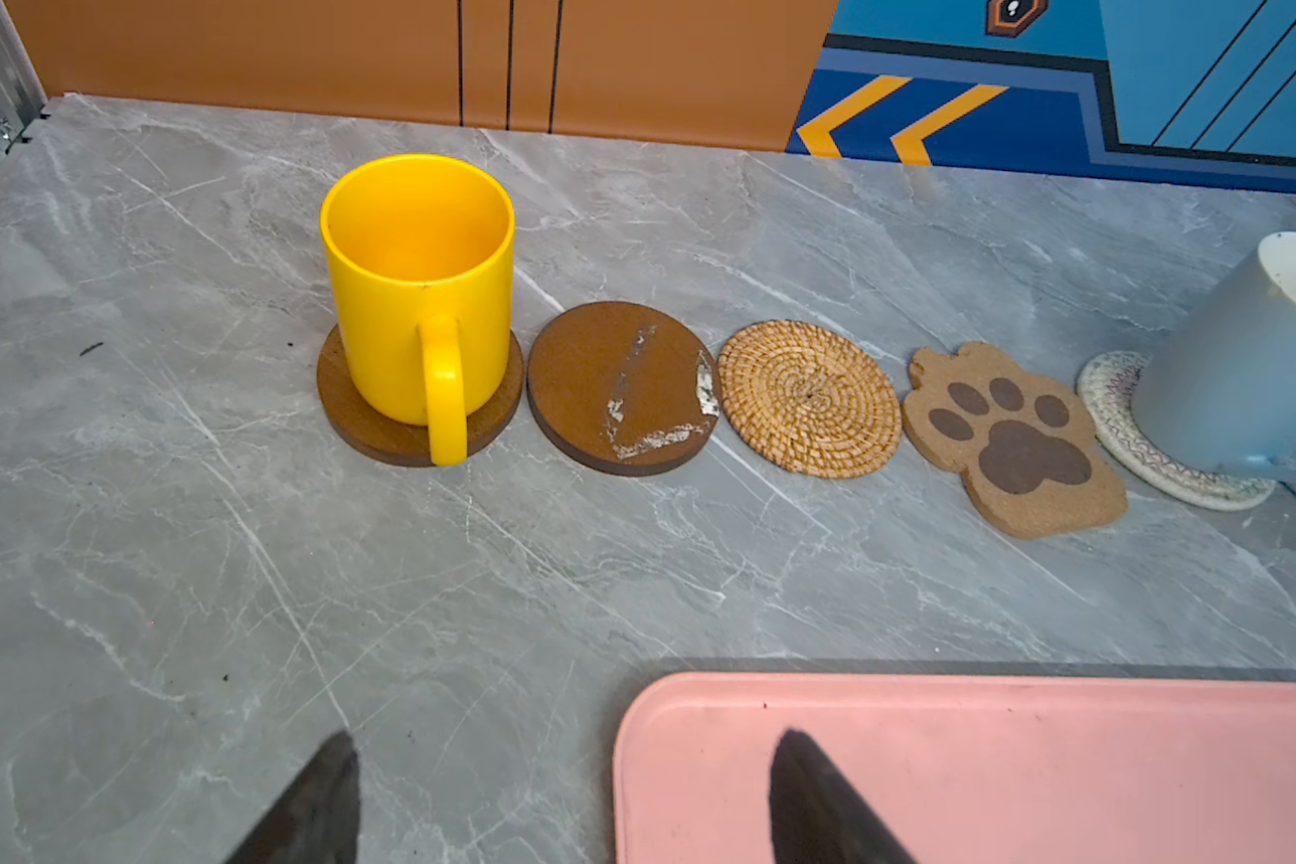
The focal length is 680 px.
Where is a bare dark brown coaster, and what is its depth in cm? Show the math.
Position in the image: (620, 386)
Opposite edges: (527, 388), (716, 388)
Span in the image = 716 - 527 = 189 px
Real span ≈ 10.5 cm
Distance = focal length · real span / span in the image = 680 · 10.5 / 189 = 37.8 cm
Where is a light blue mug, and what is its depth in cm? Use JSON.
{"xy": [1287, 359], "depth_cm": 31.9}
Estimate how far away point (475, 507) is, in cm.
33.1
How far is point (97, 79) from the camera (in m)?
0.523
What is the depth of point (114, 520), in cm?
30.9
